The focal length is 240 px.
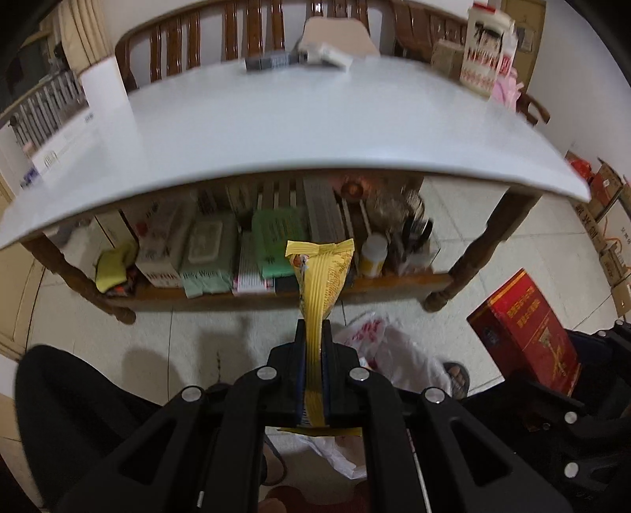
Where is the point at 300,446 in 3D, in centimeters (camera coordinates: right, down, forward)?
(-3.0, 42.1, 44.9)

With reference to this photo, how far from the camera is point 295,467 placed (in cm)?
41.5

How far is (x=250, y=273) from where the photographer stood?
46.4 cm

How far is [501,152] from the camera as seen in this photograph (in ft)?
0.532

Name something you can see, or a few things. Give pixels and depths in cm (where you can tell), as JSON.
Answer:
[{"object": "white table", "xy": [276, 130], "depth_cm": 15.9}, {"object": "white box", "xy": [63, 146]}, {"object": "yellow snack wrapper", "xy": [322, 276], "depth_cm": 11.6}, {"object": "printed bag", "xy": [489, 55]}]

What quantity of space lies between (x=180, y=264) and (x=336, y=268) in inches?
15.71

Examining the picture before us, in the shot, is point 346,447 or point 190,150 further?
point 346,447

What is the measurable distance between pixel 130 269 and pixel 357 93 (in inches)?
21.30

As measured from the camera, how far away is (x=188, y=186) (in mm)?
149

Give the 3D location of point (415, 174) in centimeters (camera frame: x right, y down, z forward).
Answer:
(7.4, -6.6, 15.6)

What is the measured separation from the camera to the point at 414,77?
0.289 m

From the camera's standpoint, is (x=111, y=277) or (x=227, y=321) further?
(x=227, y=321)

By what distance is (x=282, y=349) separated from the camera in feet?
0.313

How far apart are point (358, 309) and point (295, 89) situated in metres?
0.540

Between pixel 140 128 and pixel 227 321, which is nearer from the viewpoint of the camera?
pixel 140 128

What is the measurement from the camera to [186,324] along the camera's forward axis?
600 mm

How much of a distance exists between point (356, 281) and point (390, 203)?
0.204m

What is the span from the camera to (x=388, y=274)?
1.593ft
